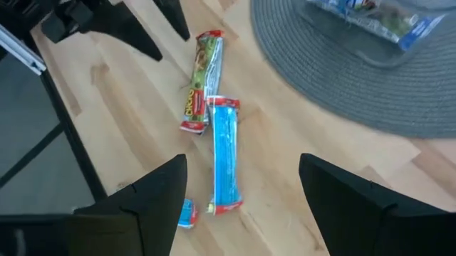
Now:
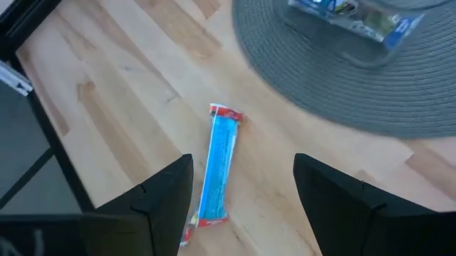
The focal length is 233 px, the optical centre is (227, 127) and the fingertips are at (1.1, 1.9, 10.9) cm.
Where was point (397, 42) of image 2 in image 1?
[412, 43]
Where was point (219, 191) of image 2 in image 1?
[230, 177]
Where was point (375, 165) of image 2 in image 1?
[382, 162]
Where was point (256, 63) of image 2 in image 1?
[271, 56]
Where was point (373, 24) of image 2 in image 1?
[390, 25]
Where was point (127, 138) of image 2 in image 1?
[138, 121]
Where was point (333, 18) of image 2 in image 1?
[351, 16]
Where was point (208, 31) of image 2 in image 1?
[225, 22]
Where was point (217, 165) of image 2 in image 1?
[224, 151]
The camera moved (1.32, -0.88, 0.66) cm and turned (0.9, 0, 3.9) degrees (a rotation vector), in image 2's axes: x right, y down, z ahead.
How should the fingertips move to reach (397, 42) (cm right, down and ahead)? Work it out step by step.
In image 1: (412, 43)
Lens distortion: small
Without the rotation = (412, 43) rotated by (-0.9, 0, -3.9) degrees = (405, 35)
Disparity in x = 405 − 397 = 8 px, too small to triangulate
Estimated depth ≈ 22.5 cm
Right of the camera ≈ 16.6 cm
Down from the camera ≈ -8.4 cm
From the fingertips = (right, down, depth) − fingertips = (16.6, -8.4, 22.5) − (1.1, 1.9, 10.9) = (15.5, -10.3, 11.6) cm
Between the fingers? no
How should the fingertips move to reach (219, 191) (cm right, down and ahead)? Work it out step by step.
In image 1: (230, 177)
Lens distortion: small, but the shift is too small to rely on once the turn is undone
Estimated depth ≈ 23.7 cm
Right of the camera = (x − centre x) × depth / focal length = (219 − 227) × 23.7 / 233 = -0.8 cm
Down from the camera = (y − centre y) × depth / focal length = (191 − 127) × 23.7 / 233 = 6.5 cm
From the fingertips = (right, down, depth) − fingertips = (-0.8, 6.5, 23.7) − (1.1, 1.9, 10.9) = (-1.9, 4.6, 12.8) cm
Between the fingers? no
